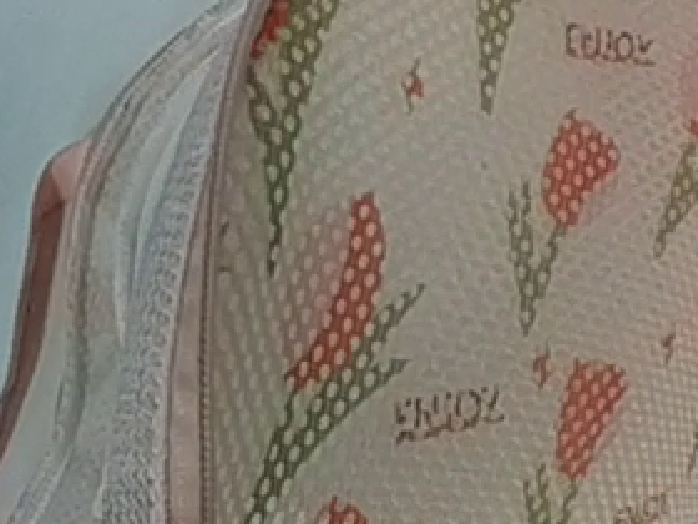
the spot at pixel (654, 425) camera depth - 19.0 centimetres
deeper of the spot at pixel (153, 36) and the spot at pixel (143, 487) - The spot at pixel (153, 36)
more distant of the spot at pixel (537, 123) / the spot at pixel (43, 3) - The spot at pixel (43, 3)
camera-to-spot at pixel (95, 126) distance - 27.5 centimetres
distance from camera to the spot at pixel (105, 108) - 27.5 centimetres
